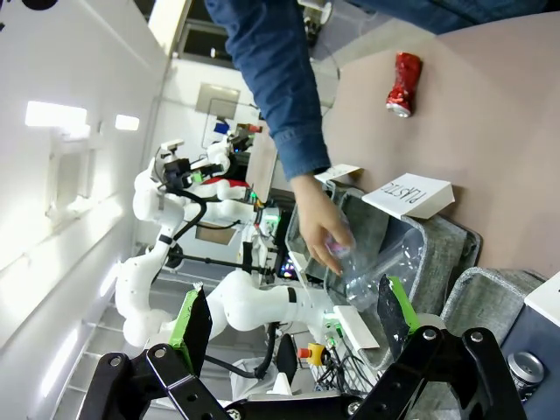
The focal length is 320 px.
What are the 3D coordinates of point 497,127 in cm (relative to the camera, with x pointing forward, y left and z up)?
(31.7, -27.9, 11.5)

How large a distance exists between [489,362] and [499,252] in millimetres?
294

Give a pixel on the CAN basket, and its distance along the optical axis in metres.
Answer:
(490, 298), 0.273 metres

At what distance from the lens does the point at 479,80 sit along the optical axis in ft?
1.151

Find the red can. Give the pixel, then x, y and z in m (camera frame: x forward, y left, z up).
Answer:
(404, 83), at (0.527, -0.246, 0.254)

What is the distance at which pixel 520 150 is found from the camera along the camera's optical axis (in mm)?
277

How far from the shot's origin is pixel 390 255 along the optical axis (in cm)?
54.0

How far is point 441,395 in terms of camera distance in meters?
0.273

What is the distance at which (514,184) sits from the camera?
0.287 metres

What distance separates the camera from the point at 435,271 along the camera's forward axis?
0.340m

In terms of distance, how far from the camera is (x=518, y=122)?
279mm

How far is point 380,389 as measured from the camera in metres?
0.075

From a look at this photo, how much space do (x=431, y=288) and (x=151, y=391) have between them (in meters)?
0.345

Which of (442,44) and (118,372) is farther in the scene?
(442,44)

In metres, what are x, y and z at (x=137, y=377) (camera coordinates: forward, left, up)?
(0.090, 0.045, -0.052)

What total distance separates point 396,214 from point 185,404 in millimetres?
365

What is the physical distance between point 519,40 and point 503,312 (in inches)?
12.81

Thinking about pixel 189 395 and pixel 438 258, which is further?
pixel 438 258

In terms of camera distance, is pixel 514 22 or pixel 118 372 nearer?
pixel 118 372
